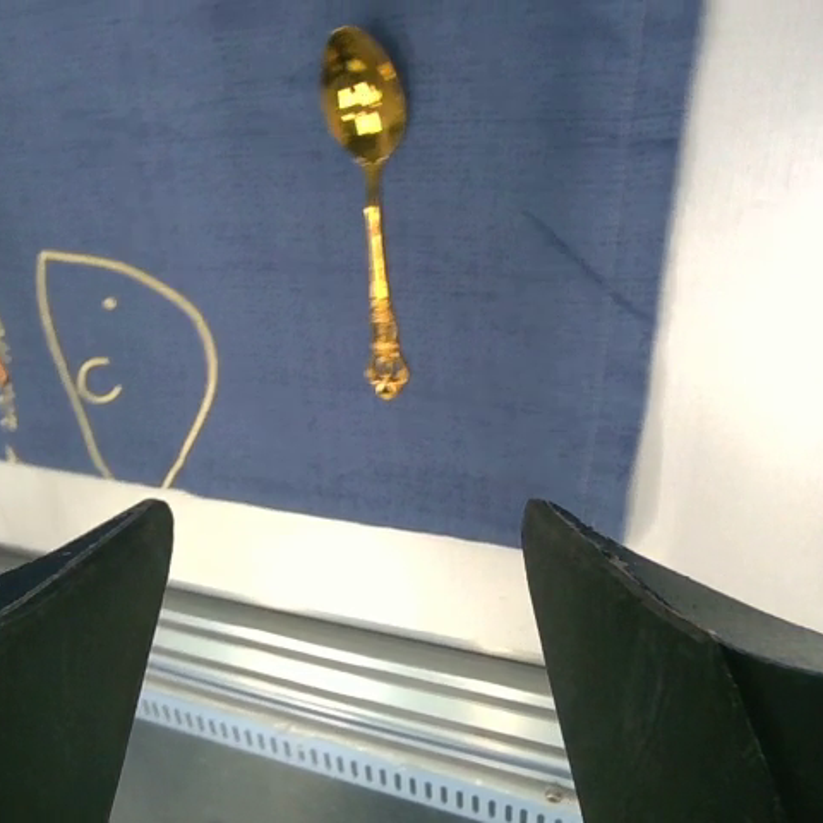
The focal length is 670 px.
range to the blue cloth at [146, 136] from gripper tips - 256 mm
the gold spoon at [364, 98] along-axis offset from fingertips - 186 mm
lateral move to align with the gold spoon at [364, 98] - 5 mm right
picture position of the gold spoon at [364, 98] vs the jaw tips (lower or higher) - higher
